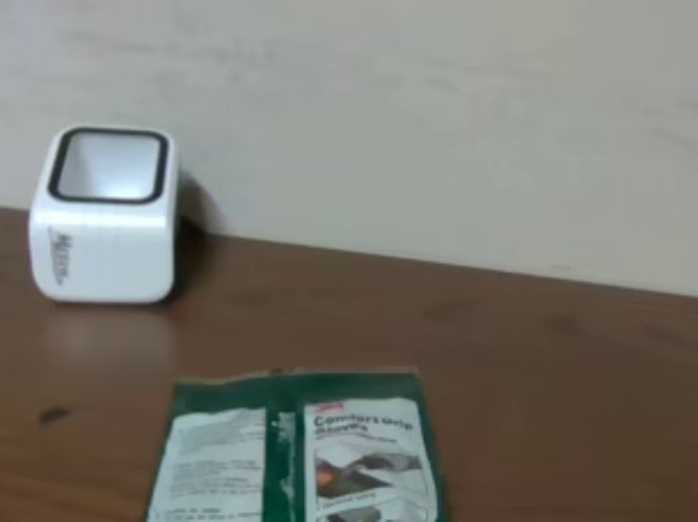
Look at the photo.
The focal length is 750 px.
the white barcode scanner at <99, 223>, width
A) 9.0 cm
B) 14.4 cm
A
